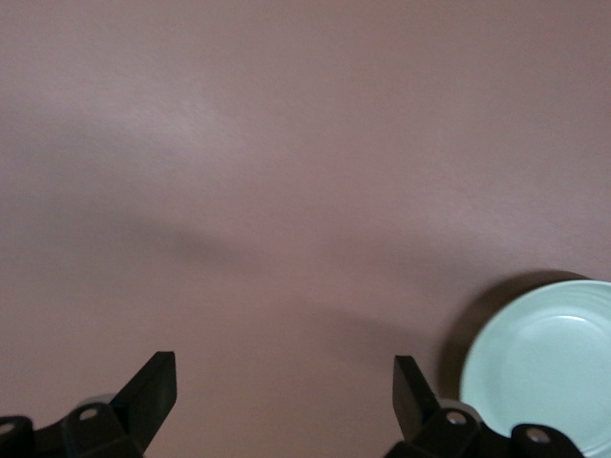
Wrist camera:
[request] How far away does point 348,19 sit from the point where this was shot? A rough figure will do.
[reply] 0.31 meters or so.
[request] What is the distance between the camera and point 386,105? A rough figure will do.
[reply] 0.32 meters.
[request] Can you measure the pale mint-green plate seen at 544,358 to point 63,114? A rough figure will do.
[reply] The distance is about 0.49 meters.
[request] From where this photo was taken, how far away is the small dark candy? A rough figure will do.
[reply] I can't see the small dark candy here.
